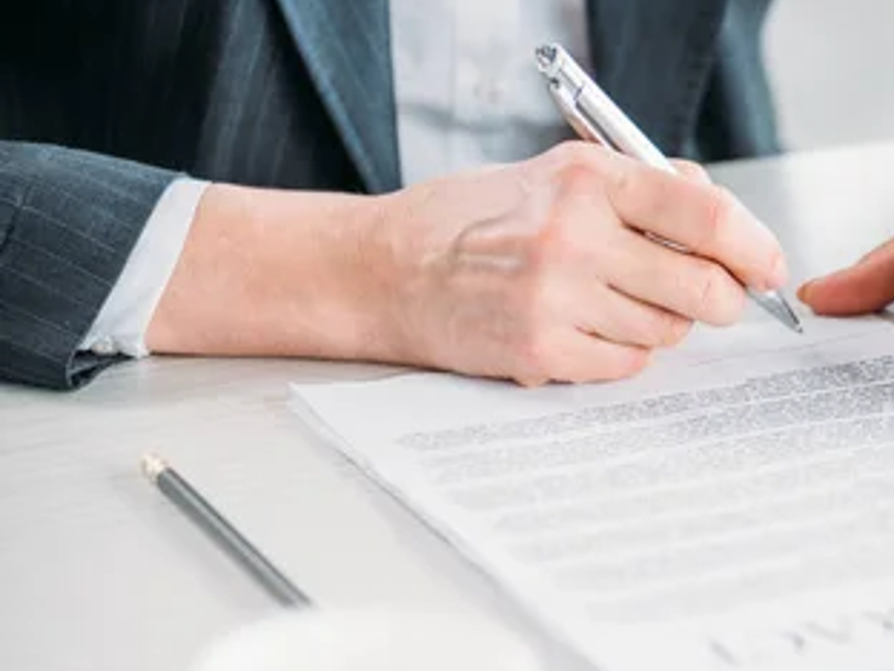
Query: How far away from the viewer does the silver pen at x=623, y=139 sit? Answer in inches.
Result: 51.5 inches
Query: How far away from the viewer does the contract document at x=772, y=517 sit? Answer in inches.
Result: 45.2 inches
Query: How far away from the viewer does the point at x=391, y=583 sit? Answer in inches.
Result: 44.3 inches
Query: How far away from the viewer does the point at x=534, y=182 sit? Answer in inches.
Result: 50.8 inches
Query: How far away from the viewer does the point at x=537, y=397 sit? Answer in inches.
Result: 49.5 inches
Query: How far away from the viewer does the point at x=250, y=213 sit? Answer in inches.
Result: 51.4 inches
